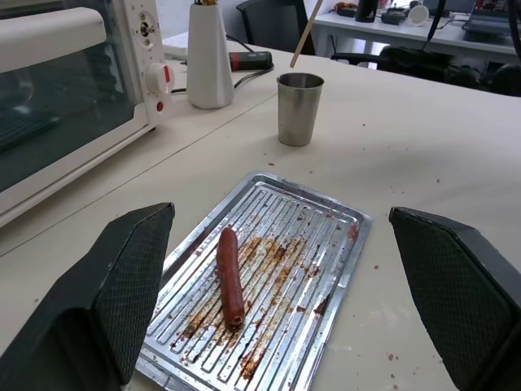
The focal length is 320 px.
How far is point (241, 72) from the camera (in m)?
0.68
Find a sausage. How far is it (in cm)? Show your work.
Pixel: (229, 277)
Opposite edges: (219, 279), (239, 277)
Span in the image = sqrt((239 - 219)^2 + (279 - 277)^2) = 20 px
Real span: about 1.6 cm
Depth = focal length * real span / span in the image = 320 * 1.6 / 20 = 25.6 cm
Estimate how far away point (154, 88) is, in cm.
39.4
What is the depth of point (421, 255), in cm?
8.6
